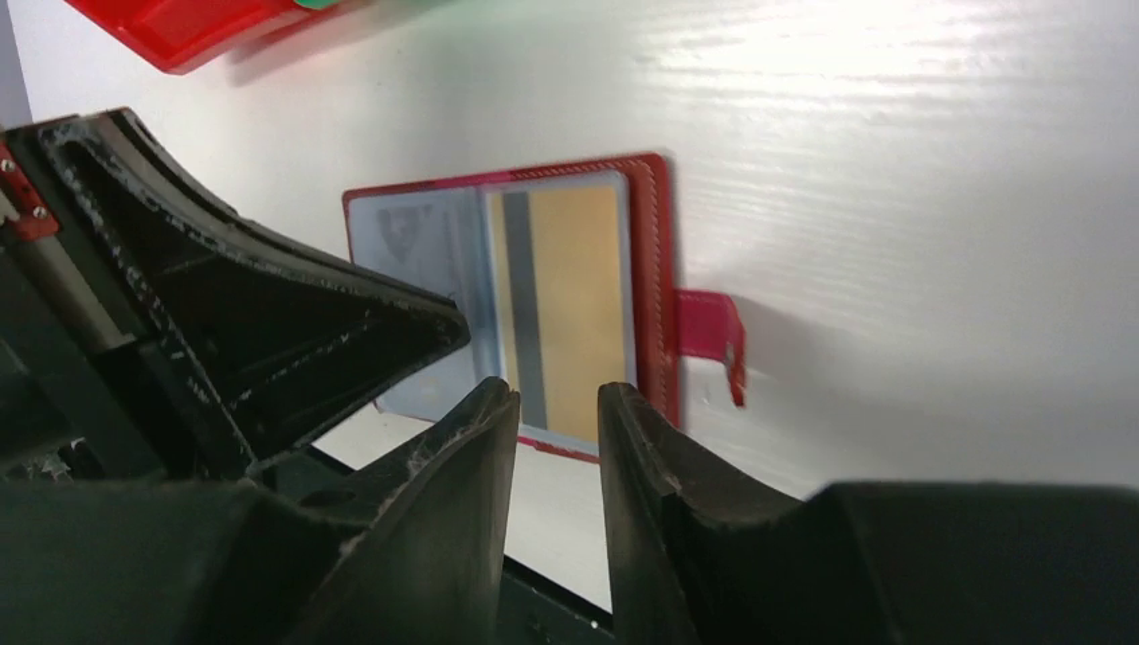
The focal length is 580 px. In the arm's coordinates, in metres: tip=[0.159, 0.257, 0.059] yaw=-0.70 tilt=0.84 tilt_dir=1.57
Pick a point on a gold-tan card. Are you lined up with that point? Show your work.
Gold-tan card: pixel (584, 296)
Where the gripper would land if lowered vertically: (643, 345)
Gap right in the picture ≈ -0.022 m
Gap up in the picture ≈ 0.014 m
Picture right, in the arm's axes = (cos(yaw), sin(yaw)) = (cos(-0.70), sin(-0.70)) = (0.765, -0.644)
Picture up, in the arm's axes = (-sin(yaw), cos(yaw)) = (0.644, 0.765)
Move = gap right × picture right + gap up × picture up = -0.022 × (0.765, -0.644) + 0.014 × (0.644, 0.765) = (-0.008, 0.025) m
Target = tip + move = (0.159, 0.257) + (-0.008, 0.025) = (0.151, 0.282) m
Distance to move = √((-0.008)² + 0.025²) = 0.026 m
Lined up (within 0.02 m)? 0.026 ≥ 0.02, so no
